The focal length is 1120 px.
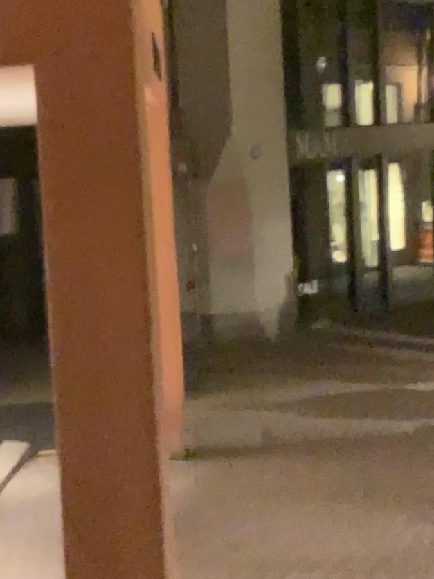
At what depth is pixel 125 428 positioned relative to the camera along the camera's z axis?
10.6ft

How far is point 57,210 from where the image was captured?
312 centimetres

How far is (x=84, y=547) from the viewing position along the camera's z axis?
10.7 ft

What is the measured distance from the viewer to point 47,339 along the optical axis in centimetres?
320

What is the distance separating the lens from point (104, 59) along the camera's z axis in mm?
3087

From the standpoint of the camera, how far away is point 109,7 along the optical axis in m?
3.08
